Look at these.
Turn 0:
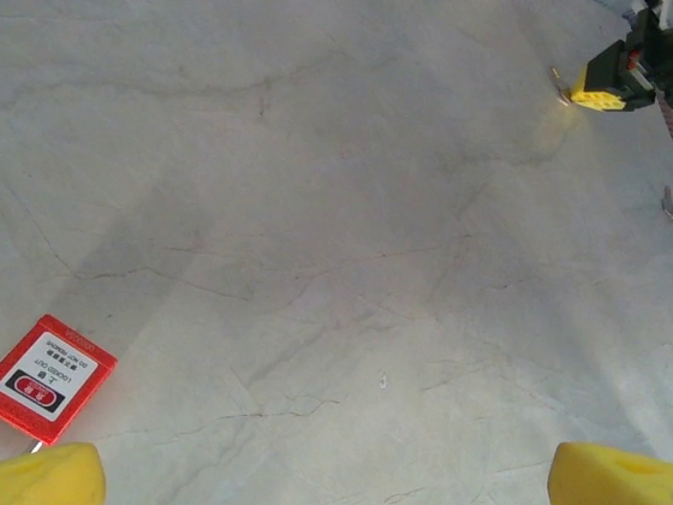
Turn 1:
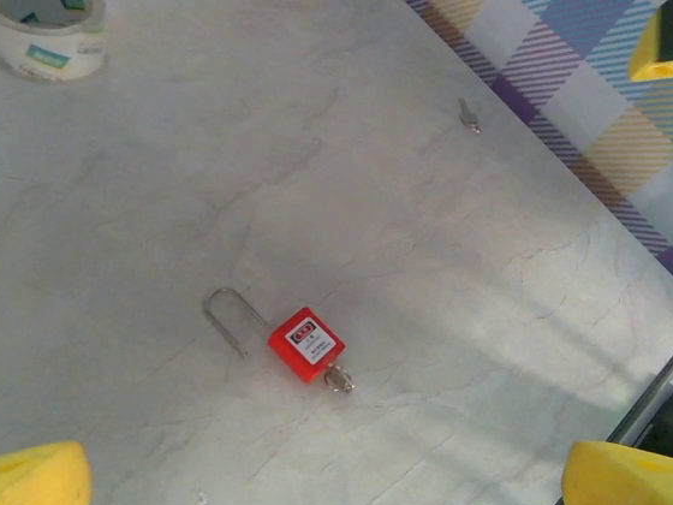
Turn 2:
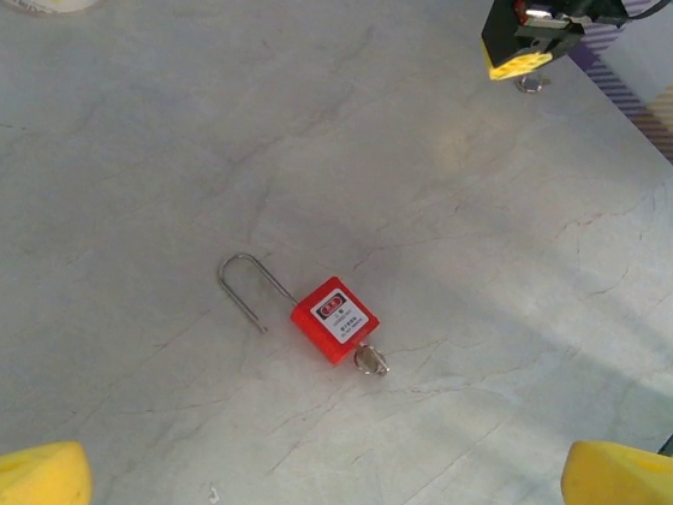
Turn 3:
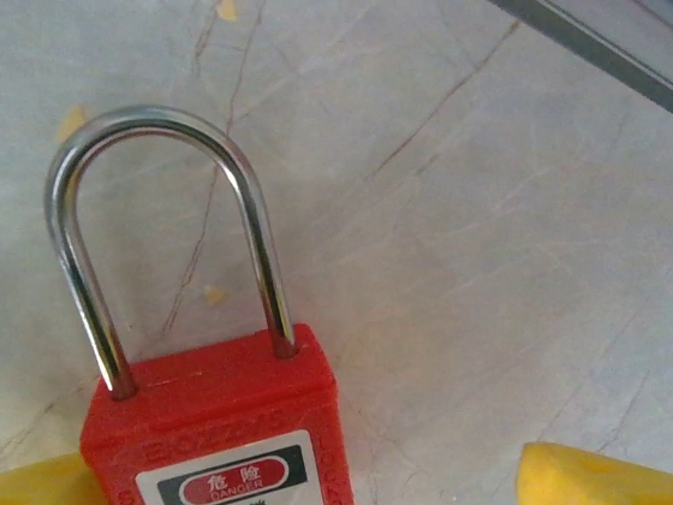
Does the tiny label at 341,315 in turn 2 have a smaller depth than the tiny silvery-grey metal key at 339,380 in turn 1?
Yes.
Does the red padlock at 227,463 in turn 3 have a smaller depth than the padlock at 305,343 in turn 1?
Yes.
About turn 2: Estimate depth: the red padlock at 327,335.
30.0cm.
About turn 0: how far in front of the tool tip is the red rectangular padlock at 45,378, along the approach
9.7cm.
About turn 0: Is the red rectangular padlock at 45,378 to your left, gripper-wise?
Yes.
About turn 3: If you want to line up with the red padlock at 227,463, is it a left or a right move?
Left.
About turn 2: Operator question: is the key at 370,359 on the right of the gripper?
Yes.
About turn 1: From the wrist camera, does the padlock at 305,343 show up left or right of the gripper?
Left.
